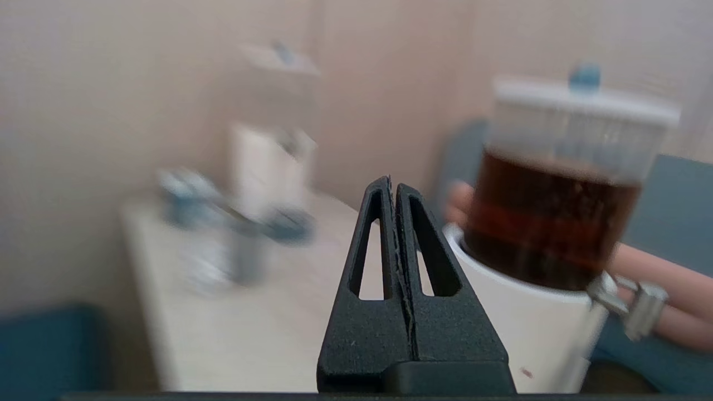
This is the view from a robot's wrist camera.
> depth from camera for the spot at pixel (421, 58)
around 1620 mm
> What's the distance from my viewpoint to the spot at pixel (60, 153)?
around 1004 mm
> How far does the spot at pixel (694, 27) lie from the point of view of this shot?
around 1053 mm
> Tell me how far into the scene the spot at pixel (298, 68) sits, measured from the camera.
around 1024 mm
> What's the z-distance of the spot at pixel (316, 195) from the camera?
around 1416 mm
